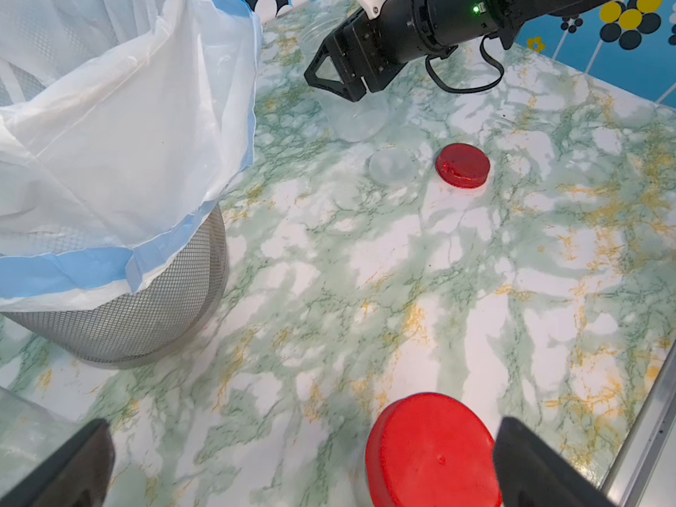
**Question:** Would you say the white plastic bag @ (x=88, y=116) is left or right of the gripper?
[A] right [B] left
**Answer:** B

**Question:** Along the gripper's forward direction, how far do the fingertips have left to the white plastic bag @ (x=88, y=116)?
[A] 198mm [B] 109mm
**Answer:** B

